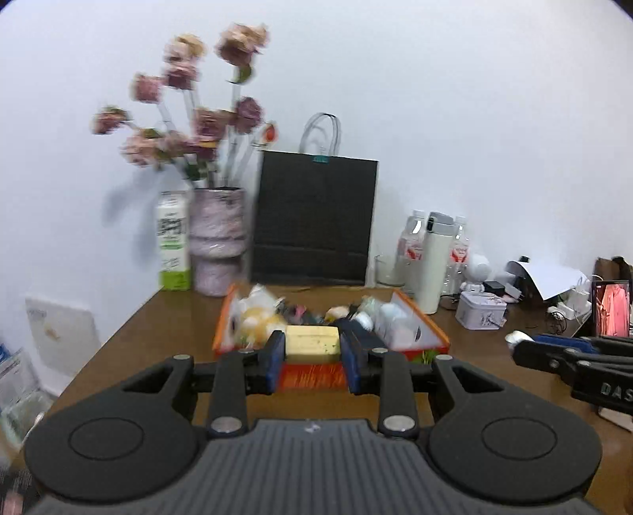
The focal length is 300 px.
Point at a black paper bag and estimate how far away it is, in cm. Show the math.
Pixel: (315, 222)
Endpoints: (255, 194), (373, 206)
Span in the image = sqrt((373 - 255)^2 + (206 - 194)^2) = 119 px
True span: about 24.3 cm
Distance from the camera = focal length * true span / span in the image = 300 * 24.3 / 119 = 61.3 cm
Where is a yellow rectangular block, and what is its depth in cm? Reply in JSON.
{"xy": [313, 344], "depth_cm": 13.9}
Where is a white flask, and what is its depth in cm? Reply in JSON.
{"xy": [435, 262], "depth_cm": 60.4}
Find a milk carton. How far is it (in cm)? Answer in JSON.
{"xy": [172, 242], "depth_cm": 60.6}
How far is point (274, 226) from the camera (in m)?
0.60
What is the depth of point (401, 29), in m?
0.56
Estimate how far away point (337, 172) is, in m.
0.58
